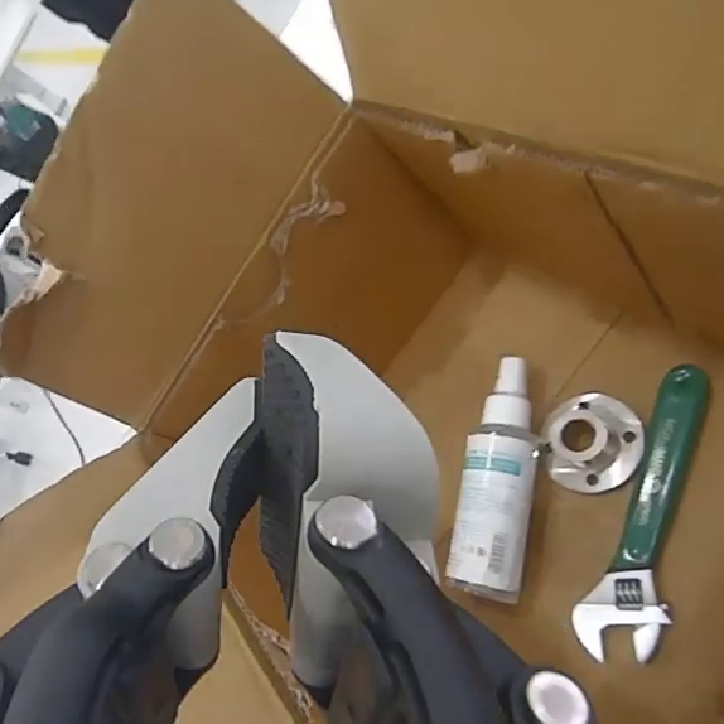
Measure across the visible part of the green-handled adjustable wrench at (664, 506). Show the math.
Actual size ~ 12.4 cm
Edge pixels: (619, 625), (709, 390)
Apparent size = sqrt((709 - 619)**2 + (625 - 390)**2) = 252 px
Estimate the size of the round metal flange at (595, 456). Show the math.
Actual size ~ 5.4 cm
Edge pixels: (587, 393), (601, 492)
Apparent size = sqrt((601 - 587)**2 + (492 - 393)**2) = 100 px
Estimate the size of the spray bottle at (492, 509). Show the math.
Actual size ~ 13.5 cm
Edge pixels: (480, 596), (514, 357)
Apparent size = sqrt((514 - 480)**2 + (596 - 357)**2) = 241 px
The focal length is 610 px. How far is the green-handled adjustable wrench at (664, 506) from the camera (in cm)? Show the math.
Depth = focal length * actual size / apparent size = 610 * 12.4 / 252 = 30.0 cm
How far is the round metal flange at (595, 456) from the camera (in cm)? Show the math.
Depth = focal length * actual size / apparent size = 610 * 5.4 / 100 = 32.9 cm
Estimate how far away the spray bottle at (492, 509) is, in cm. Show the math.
Depth = focal length * actual size / apparent size = 610 * 13.5 / 241 = 34.2 cm
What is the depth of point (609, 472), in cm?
31.3
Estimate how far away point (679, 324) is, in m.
0.303
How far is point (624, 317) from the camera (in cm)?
33.9
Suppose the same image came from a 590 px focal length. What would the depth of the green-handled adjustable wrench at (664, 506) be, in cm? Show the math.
Depth = focal length * actual size / apparent size = 590 * 12.4 / 252 = 29.0 cm
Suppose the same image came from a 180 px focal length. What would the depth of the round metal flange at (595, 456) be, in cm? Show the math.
Depth = focal length * actual size / apparent size = 180 * 5.4 / 100 = 9.7 cm
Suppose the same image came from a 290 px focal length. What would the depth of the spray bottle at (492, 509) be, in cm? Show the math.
Depth = focal length * actual size / apparent size = 290 * 13.5 / 241 = 16.2 cm
